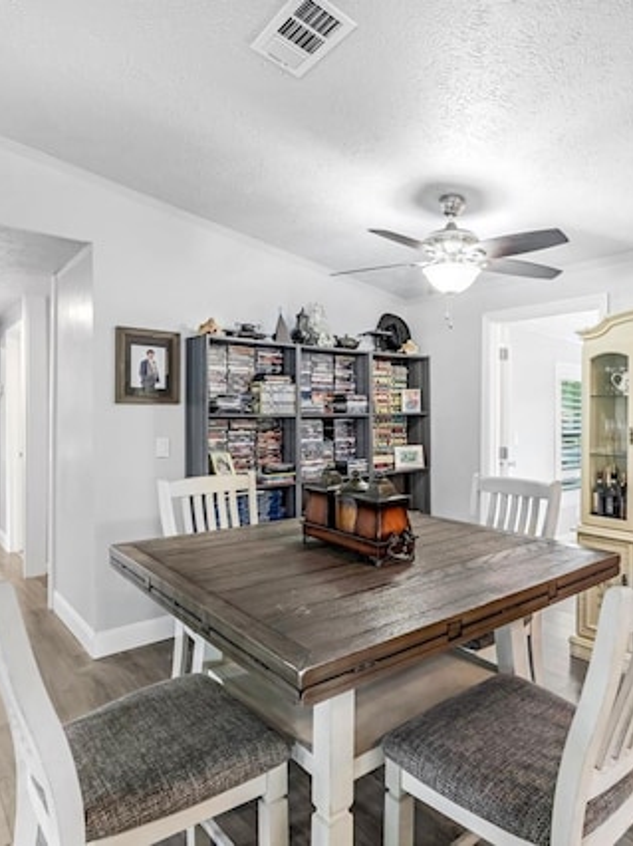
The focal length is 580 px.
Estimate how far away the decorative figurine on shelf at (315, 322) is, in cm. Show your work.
Opposite edges: (313, 303), (313, 346)
Physical size ≈ 29.0 cm
Size in pixels = 346 − 303 = 43 px
Distance from the camera = focal length × physical size / size in pixels = 580 × 29.0 / 43 = 391.2 cm
